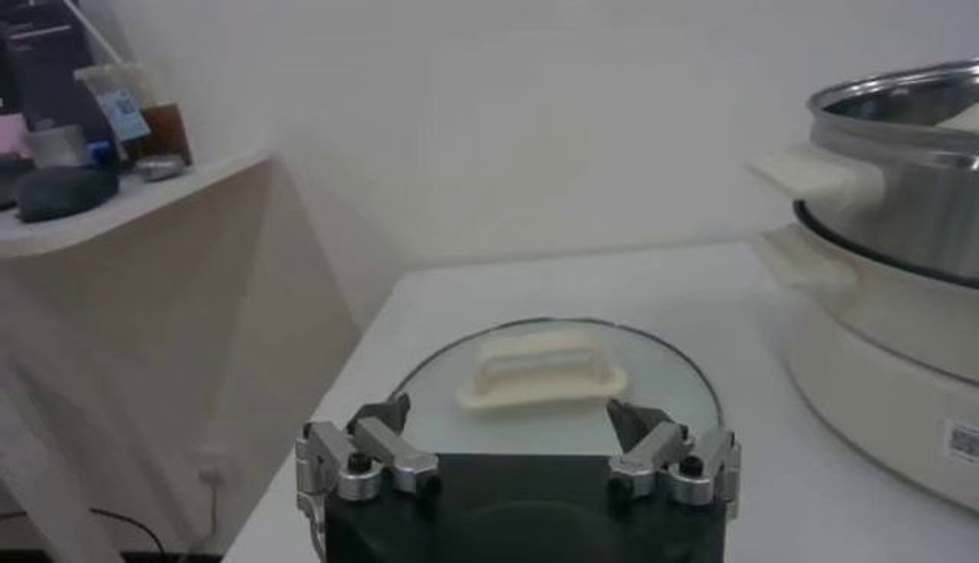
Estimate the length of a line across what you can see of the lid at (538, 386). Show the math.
Physical size: about 28.7 cm
Edge pixels: (400, 386), (710, 386)
Size in pixels = 710 - 400 = 310 px
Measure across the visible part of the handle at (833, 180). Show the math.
Physical size: about 7.6 cm
Edge pixels: (760, 157), (881, 196)
Size in pixels = sqrt((881 - 760)^2 + (196 - 157)^2) = 127 px
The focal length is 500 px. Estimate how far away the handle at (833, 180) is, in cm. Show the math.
Depth = focal length * physical size / size in pixels = 500 * 7.6 / 127 = 29.9 cm
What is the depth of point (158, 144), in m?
0.593
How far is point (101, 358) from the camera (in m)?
0.912
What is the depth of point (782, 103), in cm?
59.2
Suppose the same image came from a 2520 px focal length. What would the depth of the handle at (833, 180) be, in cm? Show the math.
Depth = focal length * physical size / size in pixels = 2520 * 7.6 / 127 = 150.8 cm
